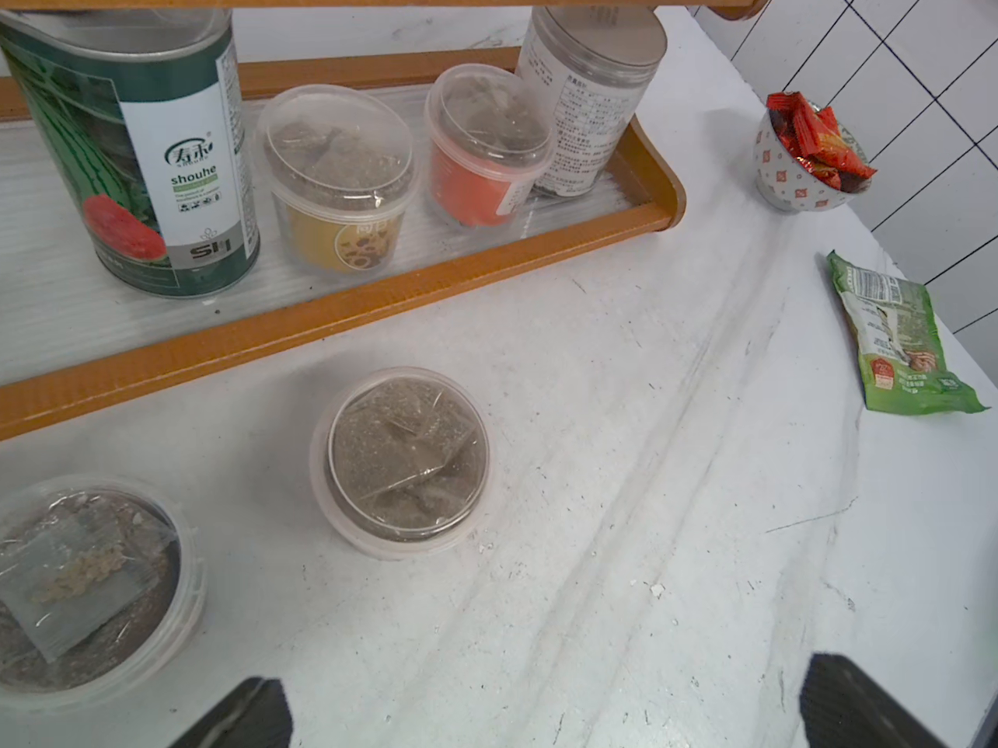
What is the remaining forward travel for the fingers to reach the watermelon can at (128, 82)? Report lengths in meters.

around 0.135 m

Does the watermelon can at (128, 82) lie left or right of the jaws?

left

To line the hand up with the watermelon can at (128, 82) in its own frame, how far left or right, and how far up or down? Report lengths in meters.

left 0.125 m / up 0.097 m

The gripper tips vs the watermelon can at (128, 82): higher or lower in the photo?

lower

